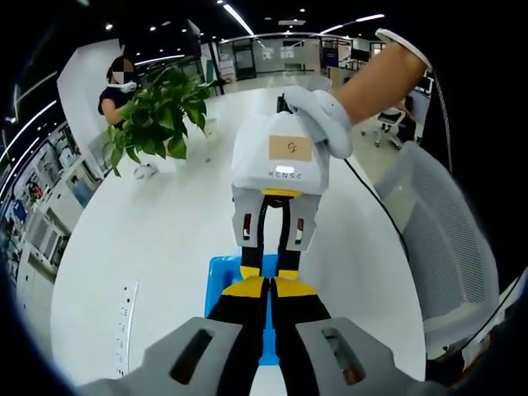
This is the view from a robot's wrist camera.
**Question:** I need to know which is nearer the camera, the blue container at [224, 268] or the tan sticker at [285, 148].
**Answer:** The tan sticker

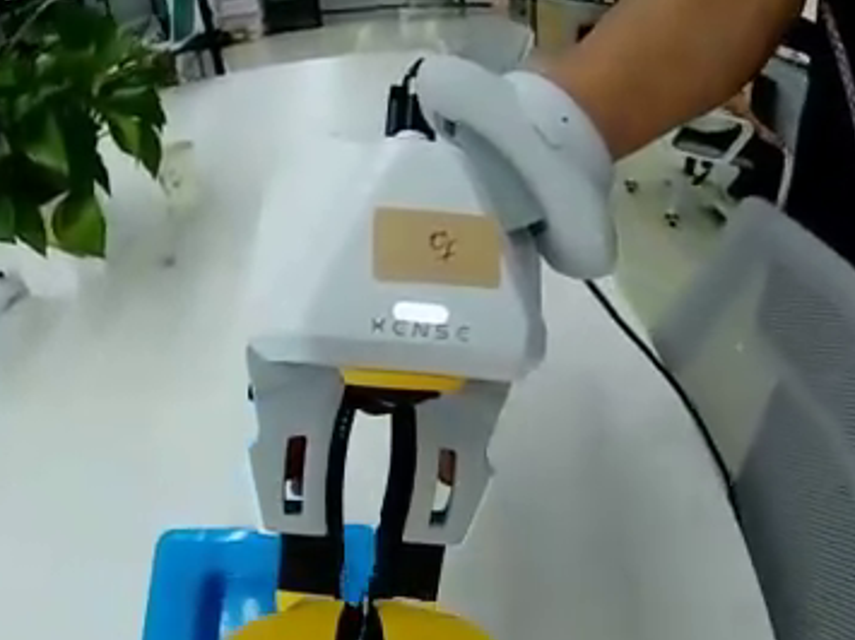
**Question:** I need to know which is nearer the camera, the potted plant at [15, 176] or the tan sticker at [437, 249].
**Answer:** The tan sticker

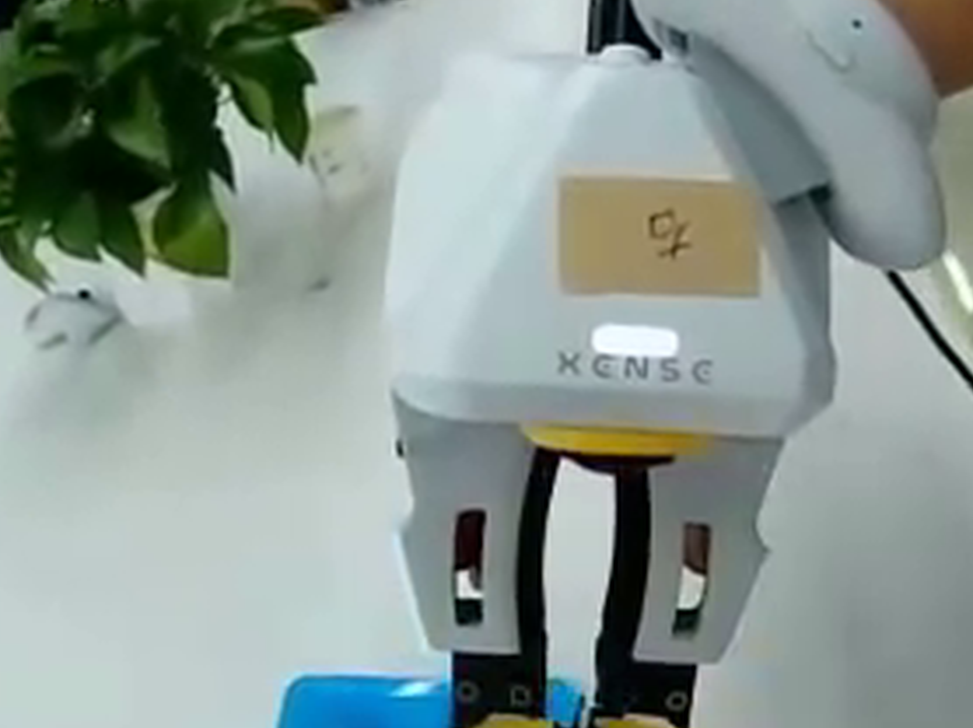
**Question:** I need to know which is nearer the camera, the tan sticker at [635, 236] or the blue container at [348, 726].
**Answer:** The tan sticker

